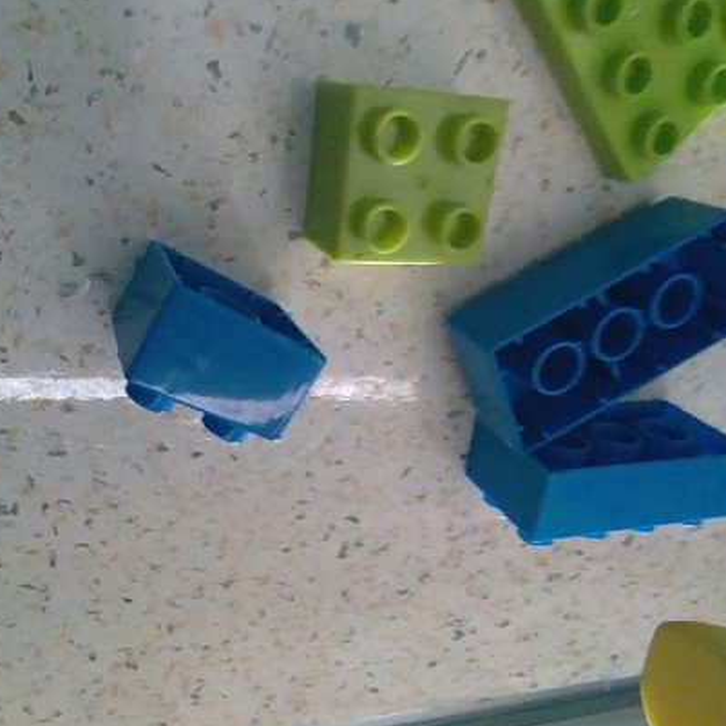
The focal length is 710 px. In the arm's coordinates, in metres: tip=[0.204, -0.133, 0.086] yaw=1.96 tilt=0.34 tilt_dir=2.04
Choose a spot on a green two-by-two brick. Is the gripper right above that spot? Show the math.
Green two-by-two brick: at (406, 171)
Spot straight below the gripper: (189, 410)
Error right in the picture ~ 0.040 m
Error up in the picture ~ 0.053 m
Picture right, in the arm's axes = (cos(yaw), sin(yaw)) = (cos(1.96), sin(1.96)) = (-0.379, 0.925)
Picture up, in the arm's axes = (-sin(yaw), cos(yaw)) = (-0.925, -0.379)
Move = error right * picture right + error up * picture up = 0.040 * (-0.379, 0.925) + 0.053 * (-0.925, -0.379) = (-0.064, 0.017) m
Target = tip + move = (0.204, -0.133) + (-0.064, 0.017) = (0.140, -0.116) m
Length of the move = sqrt((-0.064)**2 + 0.017**2) = 0.066 m
Lined up (within 0.02 m)? 0.066 >= 0.02, so no
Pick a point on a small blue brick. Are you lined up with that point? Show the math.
Small blue brick: at (216, 343)
Spot straight below the gripper: (189, 410)
Error right in the picture ~ 0.001 m
Error up in the picture ~ 0.028 m
Picture right, in the arm's axes = (cos(yaw), sin(yaw)) = (cos(1.96), sin(1.96)) = (-0.379, 0.925)
Picture up, in the arm's axes = (-sin(yaw), cos(yaw)) = (-0.925, -0.379)
Move = error right * picture right + error up * picture up = 0.001 * (-0.379, 0.925) + 0.028 * (-0.925, -0.379) = (-0.026, -0.010) m
Target = tip + move = (0.204, -0.133) + (-0.026, -0.010) = (0.178, -0.143) m
Length of the move = sqrt((-0.026)**2 + (-0.010)**2) = 0.028 m
Lined up (within 0.02 m)? 0.028 >= 0.02, so no
